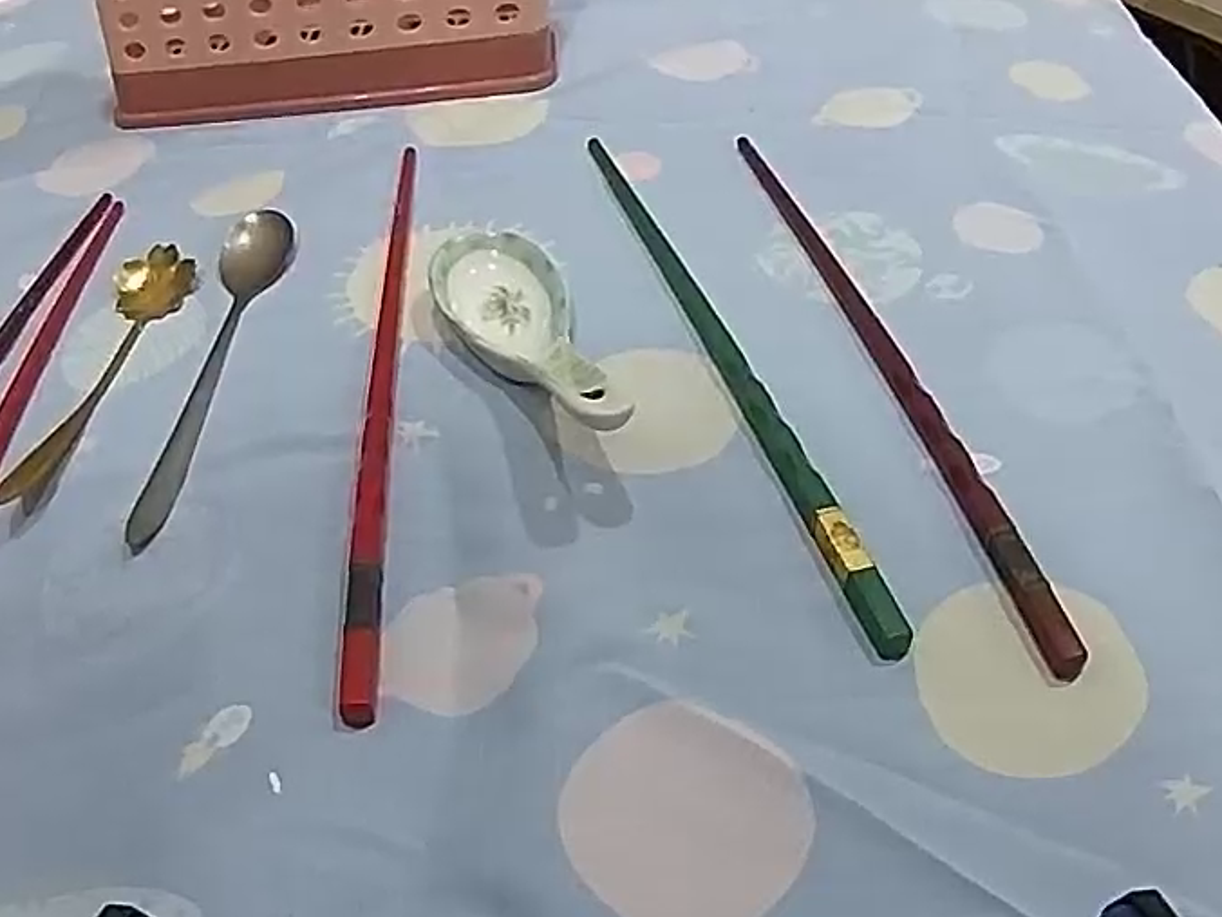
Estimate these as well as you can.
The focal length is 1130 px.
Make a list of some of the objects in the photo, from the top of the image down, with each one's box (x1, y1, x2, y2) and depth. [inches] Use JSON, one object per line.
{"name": "red chopstick", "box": [736, 136, 1088, 682], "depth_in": 9.3}
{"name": "green chopstick", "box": [588, 137, 913, 662], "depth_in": 9.2}
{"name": "red chopstick", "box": [336, 148, 416, 729], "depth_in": 9.3}
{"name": "silver metal spoon", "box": [125, 208, 295, 553], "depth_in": 12.9}
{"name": "white ceramic spoon", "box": [427, 232, 633, 432], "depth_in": 12.5}

